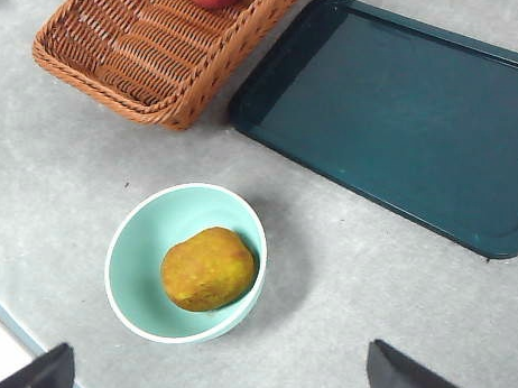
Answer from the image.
A puck slides from the plate near (x=414, y=116) horizontally toward the left border of the image. Will it go over the image's central vertical line?
Yes
To move the plate near (x=414, y=116) closer to the middle of the picture, which way would it have to go, right or left?
Left
Does the right half of the photo contain more or less of the bowl near (x=135, y=273) than the left half?
Less
